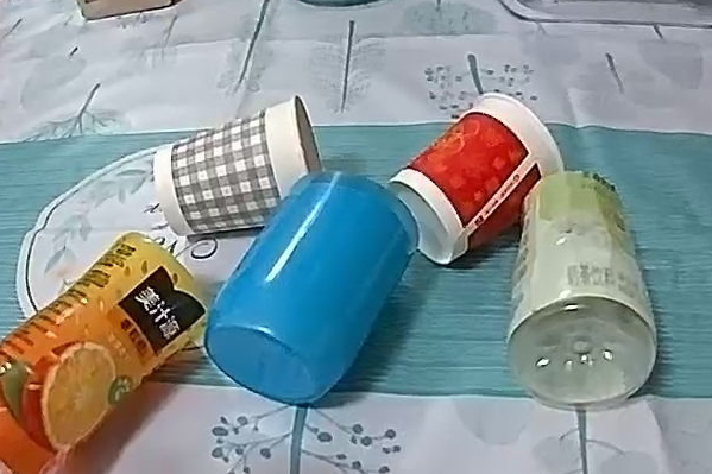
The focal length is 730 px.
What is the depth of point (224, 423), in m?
0.331
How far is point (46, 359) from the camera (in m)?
0.295
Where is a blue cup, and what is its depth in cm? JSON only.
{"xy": [289, 324], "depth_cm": 29.9}
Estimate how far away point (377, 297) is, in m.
0.328
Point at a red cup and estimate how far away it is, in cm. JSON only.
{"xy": [467, 185], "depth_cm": 35.0}
